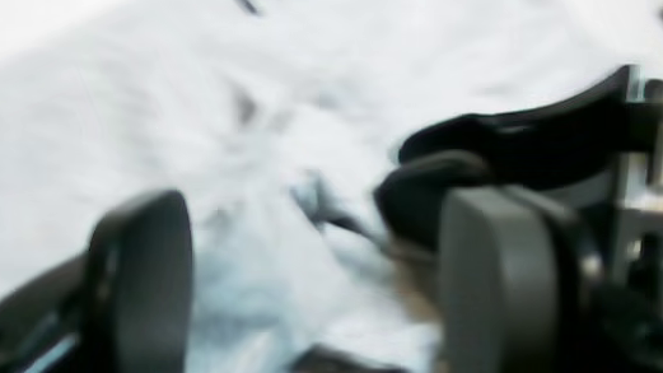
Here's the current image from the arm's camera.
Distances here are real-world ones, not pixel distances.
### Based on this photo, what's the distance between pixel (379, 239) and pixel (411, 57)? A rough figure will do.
Approximately 4 inches

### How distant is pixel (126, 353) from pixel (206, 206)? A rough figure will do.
Approximately 5 inches

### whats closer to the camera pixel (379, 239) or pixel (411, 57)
Pixel (379, 239)

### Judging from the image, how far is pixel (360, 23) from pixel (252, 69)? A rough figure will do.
Approximately 2 inches

